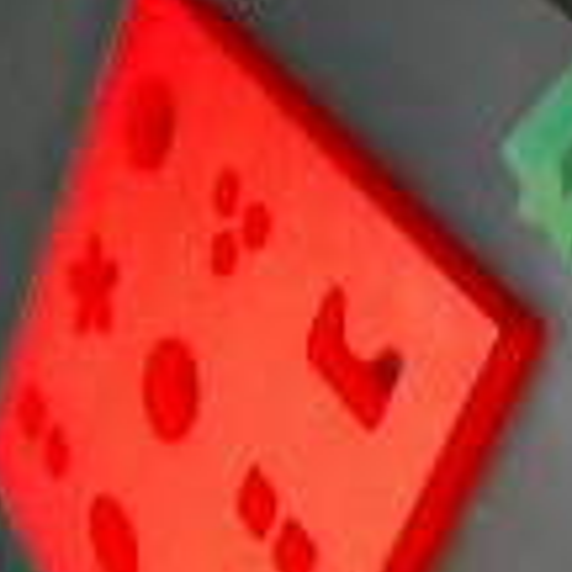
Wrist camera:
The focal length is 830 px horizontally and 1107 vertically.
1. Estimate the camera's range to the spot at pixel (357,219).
330 millimetres
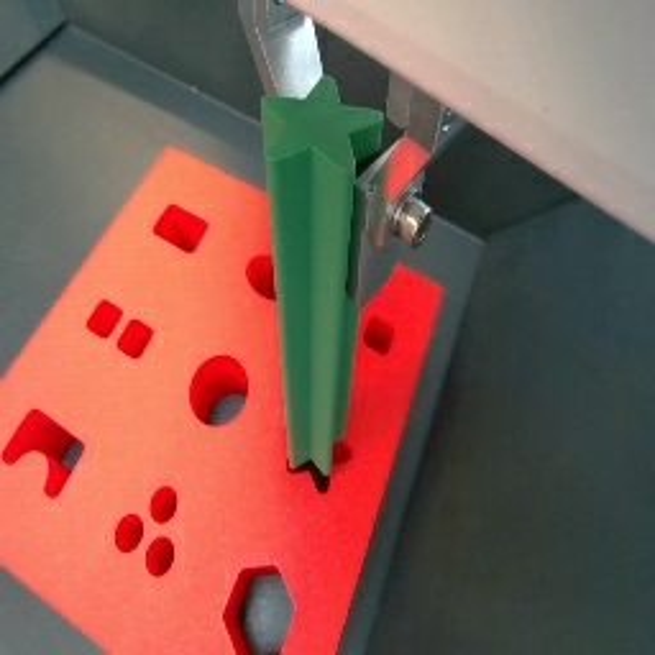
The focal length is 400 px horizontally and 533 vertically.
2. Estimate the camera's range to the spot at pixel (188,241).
311 millimetres
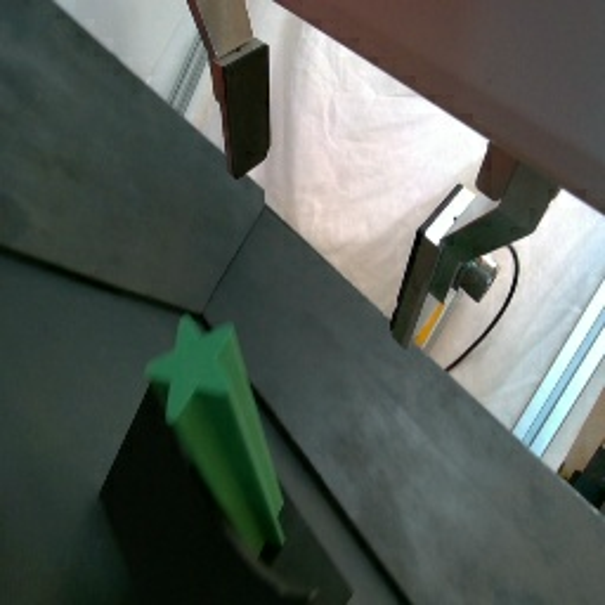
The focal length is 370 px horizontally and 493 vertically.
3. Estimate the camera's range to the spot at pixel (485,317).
546 millimetres
